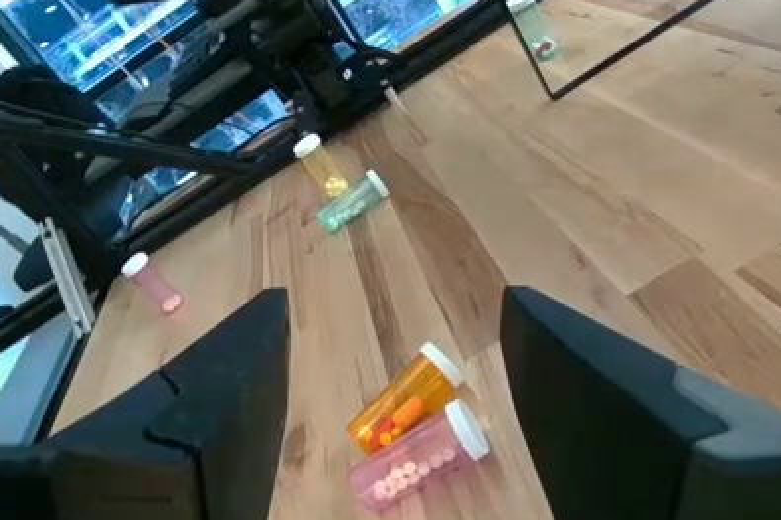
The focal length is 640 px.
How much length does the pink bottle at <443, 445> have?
Approx. 6.8 cm.
